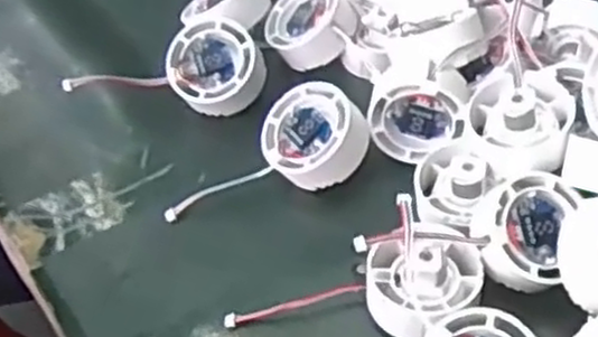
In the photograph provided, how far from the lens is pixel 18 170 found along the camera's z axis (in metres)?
0.495

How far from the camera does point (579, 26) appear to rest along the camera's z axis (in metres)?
0.462

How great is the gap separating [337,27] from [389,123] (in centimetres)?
8.6

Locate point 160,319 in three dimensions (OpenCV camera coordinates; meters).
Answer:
(-0.067, 0.074, 0.414)

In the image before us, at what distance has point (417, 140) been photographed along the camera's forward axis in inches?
17.83

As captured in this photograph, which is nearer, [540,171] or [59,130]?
[540,171]

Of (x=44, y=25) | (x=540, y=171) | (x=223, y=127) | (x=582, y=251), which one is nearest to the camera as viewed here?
(x=582, y=251)

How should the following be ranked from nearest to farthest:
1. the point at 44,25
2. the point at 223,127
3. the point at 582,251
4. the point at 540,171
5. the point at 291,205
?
the point at 582,251 → the point at 540,171 → the point at 291,205 → the point at 223,127 → the point at 44,25

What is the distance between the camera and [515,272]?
0.377 metres

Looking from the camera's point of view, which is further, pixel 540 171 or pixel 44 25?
pixel 44 25

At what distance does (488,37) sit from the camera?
1.514 feet

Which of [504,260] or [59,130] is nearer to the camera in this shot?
[504,260]

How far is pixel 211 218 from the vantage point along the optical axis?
45.4 cm

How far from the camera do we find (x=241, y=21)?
0.520 m

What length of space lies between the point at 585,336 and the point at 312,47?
259 mm

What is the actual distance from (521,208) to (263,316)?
13.4cm

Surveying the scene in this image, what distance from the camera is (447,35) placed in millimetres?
448

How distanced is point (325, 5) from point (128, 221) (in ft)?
0.585

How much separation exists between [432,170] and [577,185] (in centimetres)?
7.7

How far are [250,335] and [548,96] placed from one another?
194 millimetres

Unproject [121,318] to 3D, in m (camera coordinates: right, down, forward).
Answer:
(-0.085, 0.073, 0.411)

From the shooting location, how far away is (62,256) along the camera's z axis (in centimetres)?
43.2

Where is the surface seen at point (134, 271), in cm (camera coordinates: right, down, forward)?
(-8.3, 5.2, 43.0)
